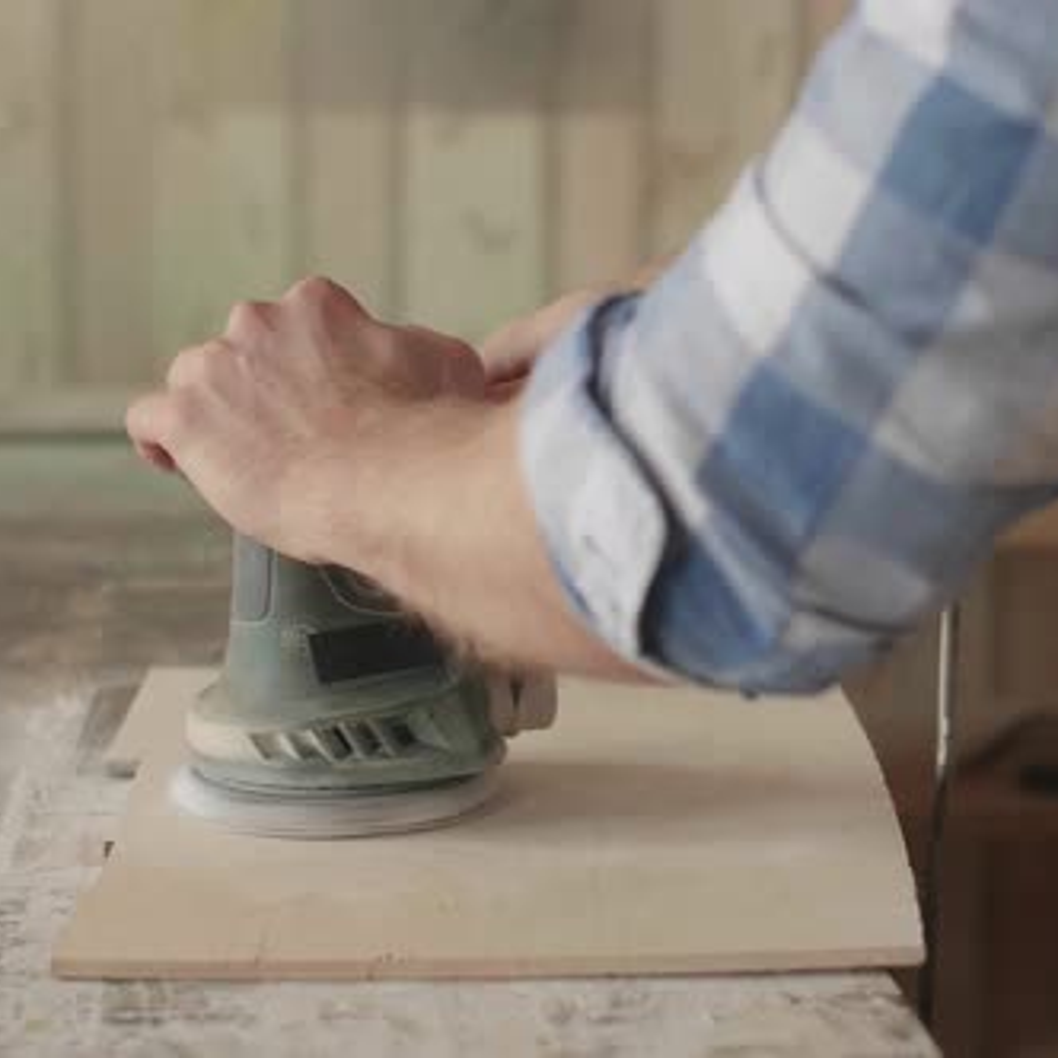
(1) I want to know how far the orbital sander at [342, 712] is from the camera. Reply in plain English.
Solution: Depth: 1.512 m.
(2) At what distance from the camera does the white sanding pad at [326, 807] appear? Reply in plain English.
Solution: Somewhere near 1.496 m.
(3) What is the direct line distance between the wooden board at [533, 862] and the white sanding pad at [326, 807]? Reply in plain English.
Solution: Best guess: 0.090 m.
